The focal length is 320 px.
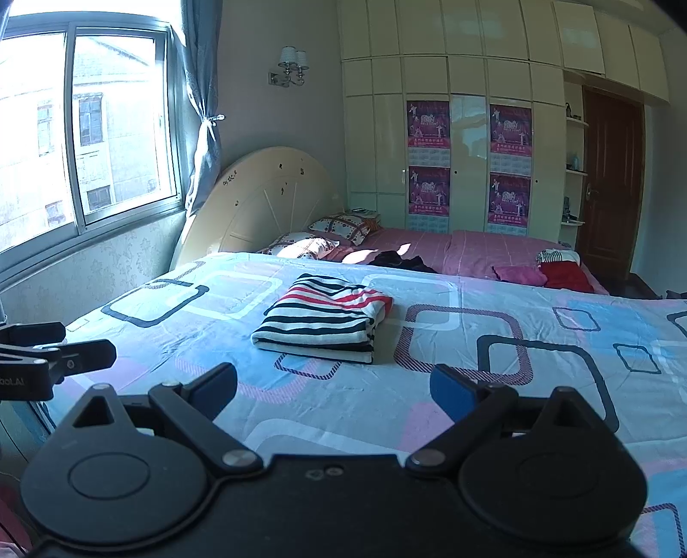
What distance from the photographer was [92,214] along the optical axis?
931 mm

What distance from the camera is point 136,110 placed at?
3.298ft

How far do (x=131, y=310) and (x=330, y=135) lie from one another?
2.271 meters

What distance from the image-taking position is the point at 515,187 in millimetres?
2339

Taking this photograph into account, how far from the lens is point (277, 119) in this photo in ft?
5.900

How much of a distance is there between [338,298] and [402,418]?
0.317m

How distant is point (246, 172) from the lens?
154.4 centimetres

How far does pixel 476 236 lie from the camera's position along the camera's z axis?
2054 millimetres

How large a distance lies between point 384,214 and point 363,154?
0.598 m

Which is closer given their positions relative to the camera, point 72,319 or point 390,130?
point 72,319

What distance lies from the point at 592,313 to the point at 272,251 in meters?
1.417

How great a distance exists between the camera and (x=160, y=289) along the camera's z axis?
0.817 m

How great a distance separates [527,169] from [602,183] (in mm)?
1074

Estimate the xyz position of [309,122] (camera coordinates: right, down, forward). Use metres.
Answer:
(-0.208, -1.258, 2.122)

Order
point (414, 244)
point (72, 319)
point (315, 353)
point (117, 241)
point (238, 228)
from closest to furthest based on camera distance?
1. point (315, 353)
2. point (72, 319)
3. point (117, 241)
4. point (238, 228)
5. point (414, 244)

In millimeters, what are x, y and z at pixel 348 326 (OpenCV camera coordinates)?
(17, 56, 530)

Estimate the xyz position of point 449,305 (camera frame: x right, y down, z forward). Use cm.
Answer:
(25.0, 2.7, 68.6)

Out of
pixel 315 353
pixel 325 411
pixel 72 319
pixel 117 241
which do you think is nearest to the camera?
pixel 325 411

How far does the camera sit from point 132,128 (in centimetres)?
101.8

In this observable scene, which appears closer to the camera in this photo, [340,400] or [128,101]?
[340,400]

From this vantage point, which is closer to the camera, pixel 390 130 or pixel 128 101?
pixel 128 101

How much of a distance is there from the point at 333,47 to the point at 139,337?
2.797 metres

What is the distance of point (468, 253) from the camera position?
169.5cm
